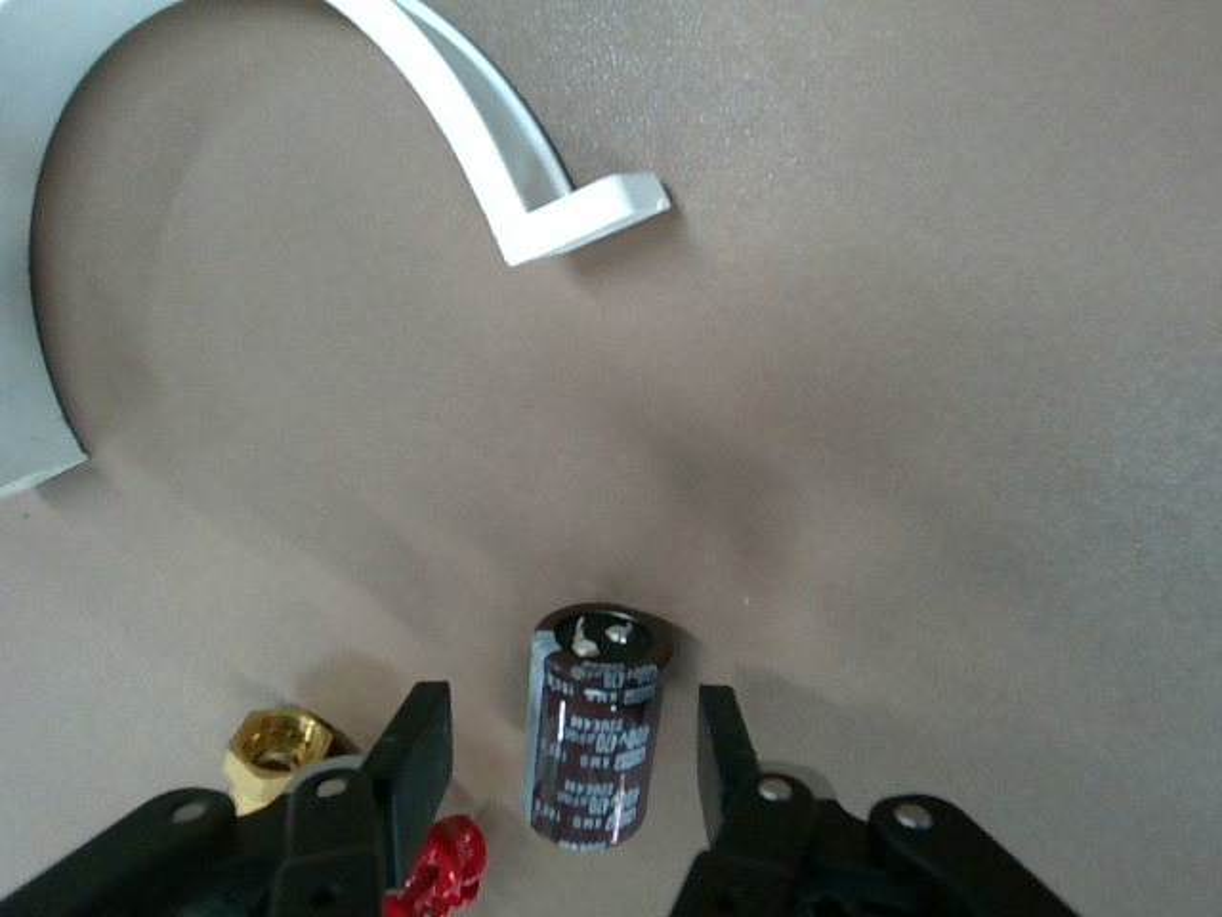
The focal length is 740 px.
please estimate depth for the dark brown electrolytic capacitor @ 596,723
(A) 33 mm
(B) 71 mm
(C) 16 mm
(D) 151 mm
D
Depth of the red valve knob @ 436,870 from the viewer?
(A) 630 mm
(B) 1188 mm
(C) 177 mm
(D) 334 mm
C
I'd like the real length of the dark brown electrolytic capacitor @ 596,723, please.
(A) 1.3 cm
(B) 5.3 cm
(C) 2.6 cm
B
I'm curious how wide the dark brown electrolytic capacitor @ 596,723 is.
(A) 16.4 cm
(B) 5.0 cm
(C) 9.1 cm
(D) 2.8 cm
D
